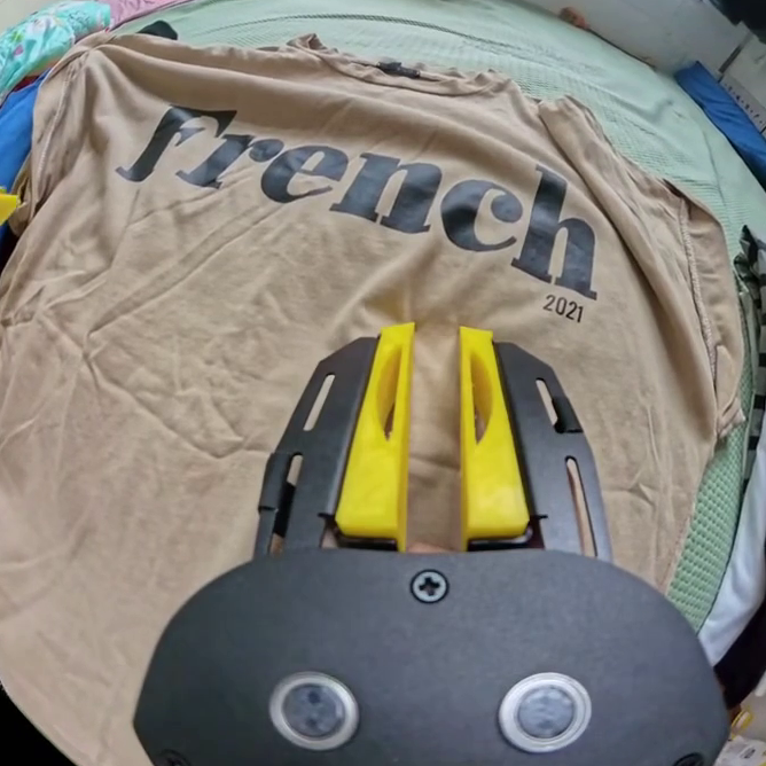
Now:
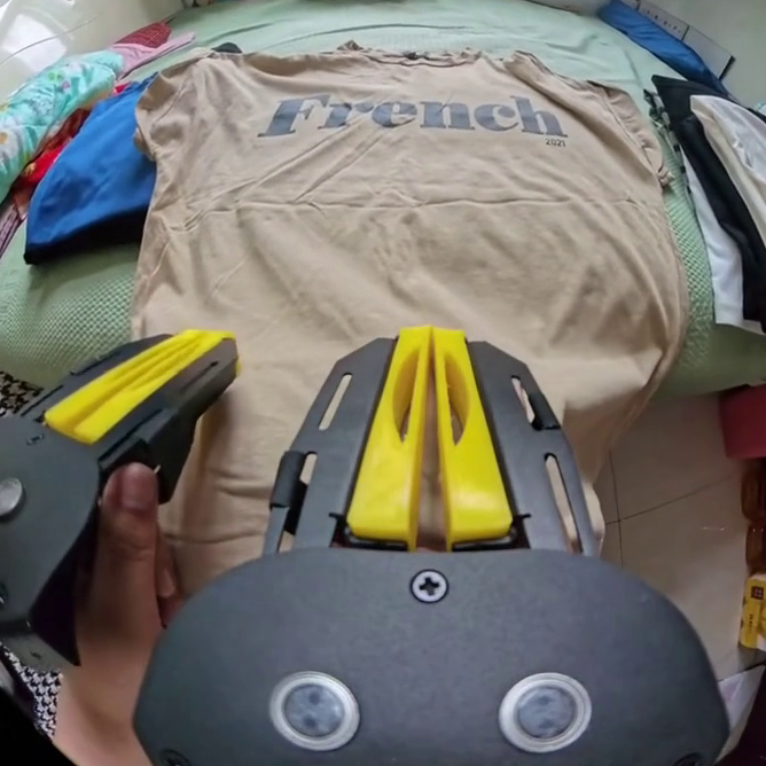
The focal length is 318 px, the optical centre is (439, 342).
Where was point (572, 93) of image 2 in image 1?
[635, 198]
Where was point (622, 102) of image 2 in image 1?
[707, 239]
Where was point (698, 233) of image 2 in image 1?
[729, 528]
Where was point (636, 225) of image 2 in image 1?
[635, 567]
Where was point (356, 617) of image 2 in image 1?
on the gripper
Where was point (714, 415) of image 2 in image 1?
hidden
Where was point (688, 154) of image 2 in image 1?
out of view
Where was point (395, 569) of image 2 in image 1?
on the gripper
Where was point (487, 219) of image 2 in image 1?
hidden
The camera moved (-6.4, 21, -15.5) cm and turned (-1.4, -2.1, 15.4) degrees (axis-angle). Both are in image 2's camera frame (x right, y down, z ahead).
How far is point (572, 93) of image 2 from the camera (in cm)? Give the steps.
Same point in image 1: (635, 198)
Lens distortion: too large to triangulate
Estimated depth ≈ 38.1 cm
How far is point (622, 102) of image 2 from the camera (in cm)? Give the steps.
Same point in image 1: (707, 239)
Lens distortion: too large to triangulate
Estimated depth ≈ 36.9 cm
